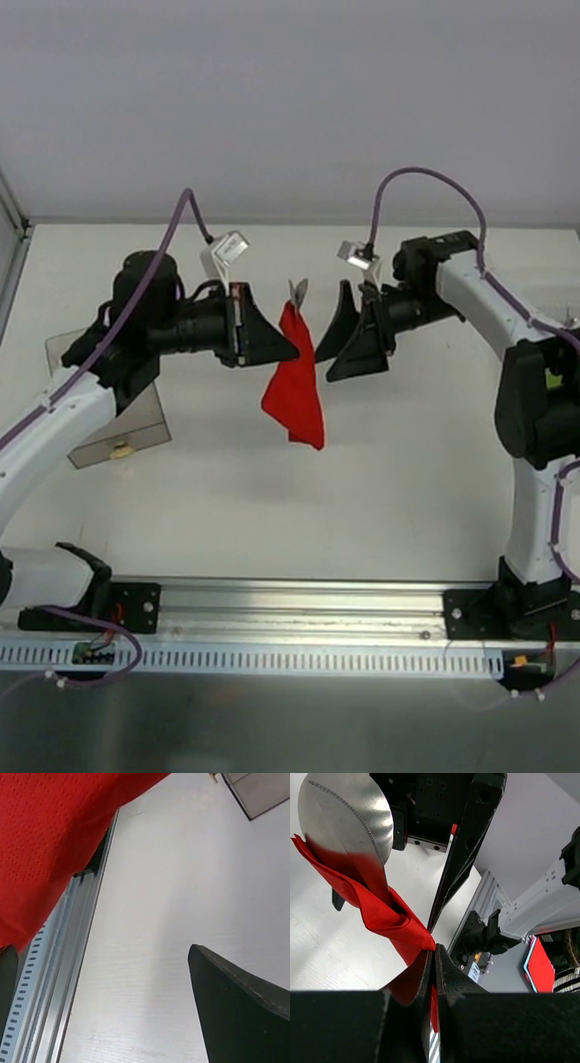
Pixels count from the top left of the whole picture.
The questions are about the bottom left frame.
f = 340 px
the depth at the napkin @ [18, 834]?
11.8 cm
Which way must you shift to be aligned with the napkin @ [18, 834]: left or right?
left
